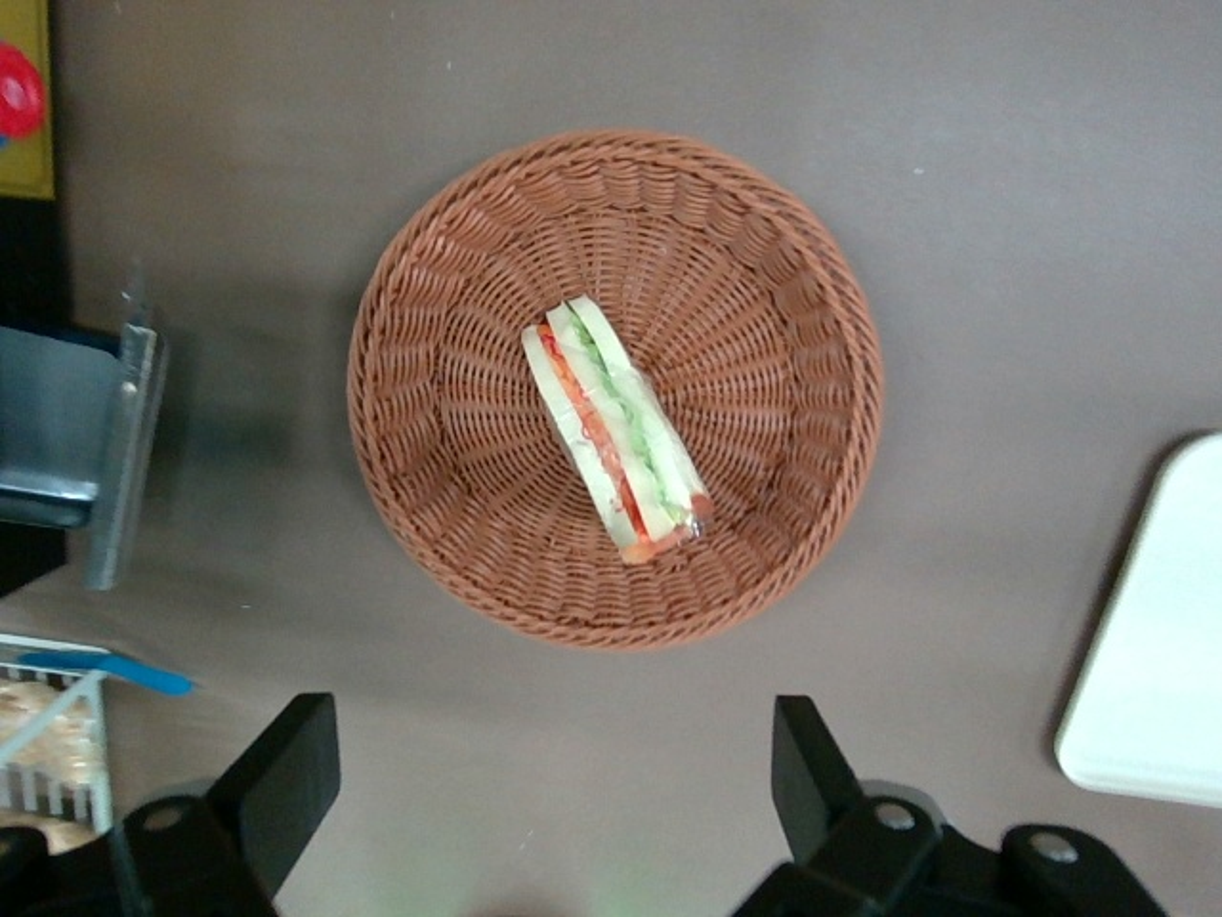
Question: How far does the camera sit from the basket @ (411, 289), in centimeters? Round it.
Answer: 40 centimeters.

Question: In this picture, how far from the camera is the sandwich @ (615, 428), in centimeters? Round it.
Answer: 38 centimeters.

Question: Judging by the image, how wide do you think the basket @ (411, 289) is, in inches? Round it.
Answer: 12 inches.

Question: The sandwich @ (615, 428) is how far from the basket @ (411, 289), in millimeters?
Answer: 137 millimeters.

